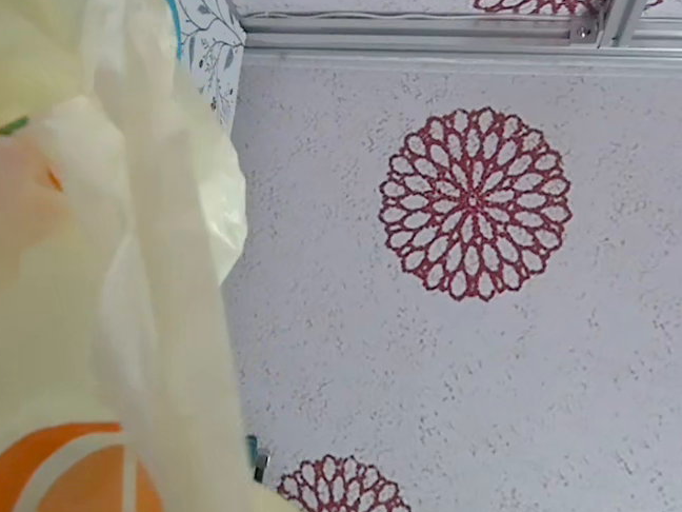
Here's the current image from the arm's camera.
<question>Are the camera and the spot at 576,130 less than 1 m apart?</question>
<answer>Yep</answer>
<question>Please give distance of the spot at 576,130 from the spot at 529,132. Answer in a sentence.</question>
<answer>My estimate is 0.050 m.</answer>
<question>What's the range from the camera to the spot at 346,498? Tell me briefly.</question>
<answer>0.744 m from the camera.</answer>
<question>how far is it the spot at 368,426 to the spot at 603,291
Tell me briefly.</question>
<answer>Best guess: 0.282 m.</answer>
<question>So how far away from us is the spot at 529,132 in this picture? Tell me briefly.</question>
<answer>Around 0.796 m.</answer>
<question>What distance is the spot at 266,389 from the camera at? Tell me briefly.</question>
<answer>0.787 m or so.</answer>
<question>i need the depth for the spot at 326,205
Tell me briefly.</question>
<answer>Around 0.824 m.</answer>
